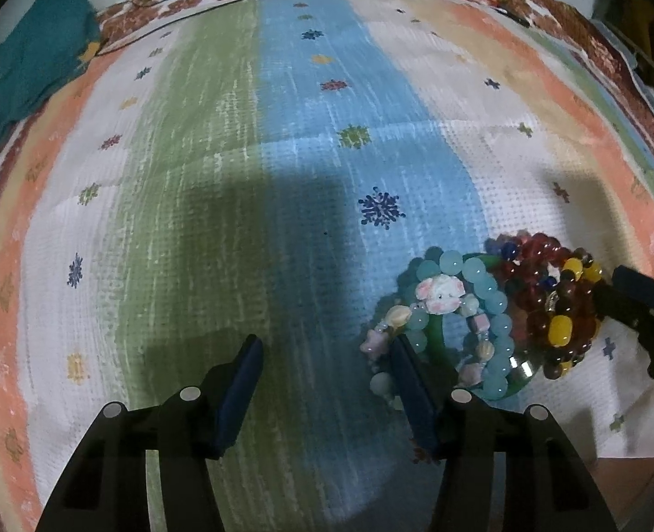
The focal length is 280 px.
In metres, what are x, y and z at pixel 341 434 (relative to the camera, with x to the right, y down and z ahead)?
(0.006, 0.069, 0.101)

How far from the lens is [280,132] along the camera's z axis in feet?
0.52

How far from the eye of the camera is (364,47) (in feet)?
0.66

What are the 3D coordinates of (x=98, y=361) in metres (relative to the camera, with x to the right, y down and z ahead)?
(-0.121, 0.050, 0.105)

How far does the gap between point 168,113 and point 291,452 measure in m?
0.24

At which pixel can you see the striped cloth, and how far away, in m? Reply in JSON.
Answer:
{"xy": [303, 209], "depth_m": 0.139}

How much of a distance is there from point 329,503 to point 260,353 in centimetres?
7.4

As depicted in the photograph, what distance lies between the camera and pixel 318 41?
0.21 meters

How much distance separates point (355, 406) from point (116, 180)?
0.20 metres

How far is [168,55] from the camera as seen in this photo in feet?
0.70

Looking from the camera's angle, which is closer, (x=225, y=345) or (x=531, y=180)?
(x=225, y=345)

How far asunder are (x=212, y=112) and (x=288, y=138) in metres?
0.07

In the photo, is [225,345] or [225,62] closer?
[225,345]

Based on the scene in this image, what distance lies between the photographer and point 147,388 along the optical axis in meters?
0.10

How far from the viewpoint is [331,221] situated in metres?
0.14

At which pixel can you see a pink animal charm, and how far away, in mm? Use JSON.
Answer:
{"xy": [440, 294], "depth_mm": 110}

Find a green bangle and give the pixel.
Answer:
[436,332]

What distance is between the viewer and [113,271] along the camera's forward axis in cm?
12.3

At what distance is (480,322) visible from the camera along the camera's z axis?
4.59 inches

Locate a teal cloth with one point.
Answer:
[24,71]
